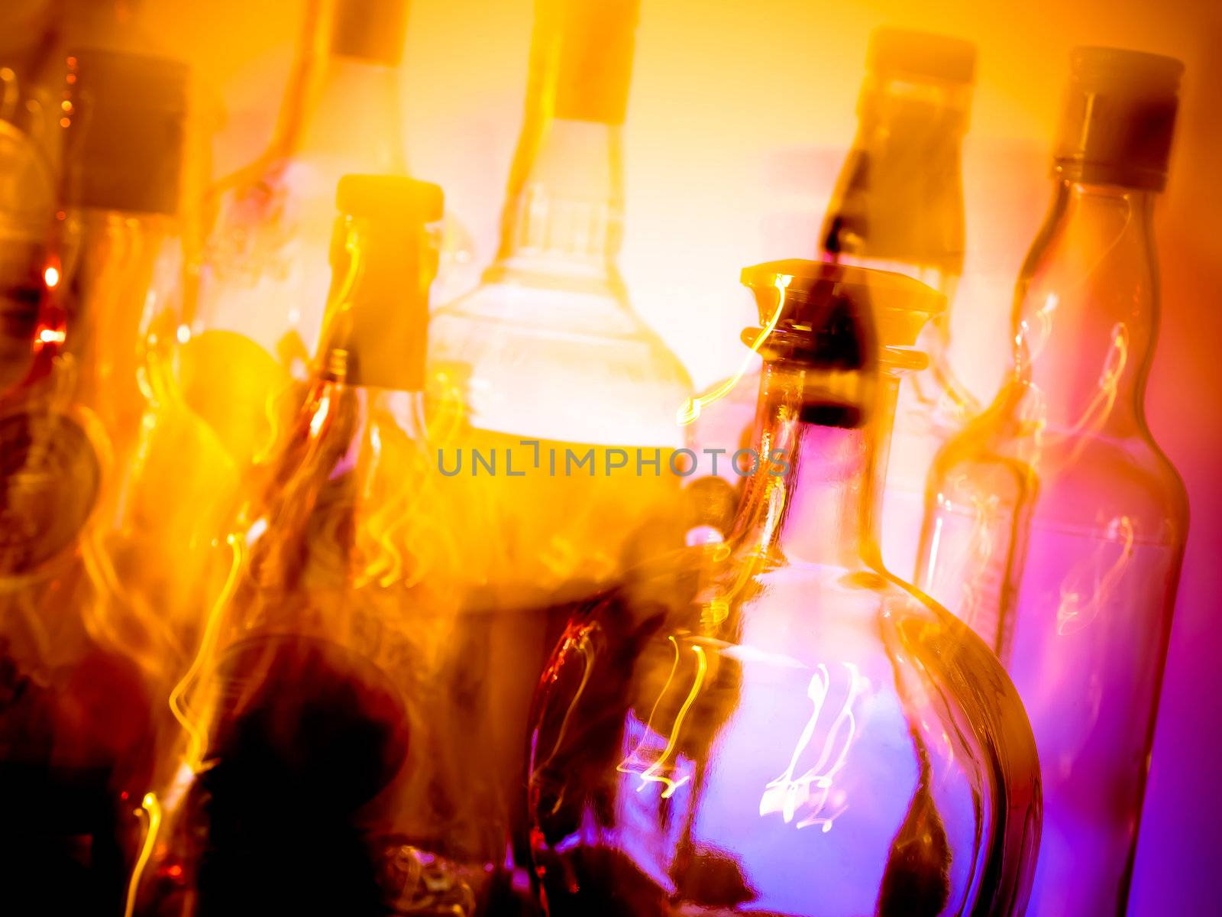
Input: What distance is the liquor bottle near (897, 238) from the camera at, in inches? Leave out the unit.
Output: 19.2
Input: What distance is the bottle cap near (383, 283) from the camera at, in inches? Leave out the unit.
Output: 18.7
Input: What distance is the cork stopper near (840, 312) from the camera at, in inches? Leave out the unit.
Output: 16.8
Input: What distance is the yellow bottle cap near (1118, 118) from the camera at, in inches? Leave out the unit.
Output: 18.3
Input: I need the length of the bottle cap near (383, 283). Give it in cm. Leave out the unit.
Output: 5.8
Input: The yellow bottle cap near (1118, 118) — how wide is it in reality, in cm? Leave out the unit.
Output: 3.0
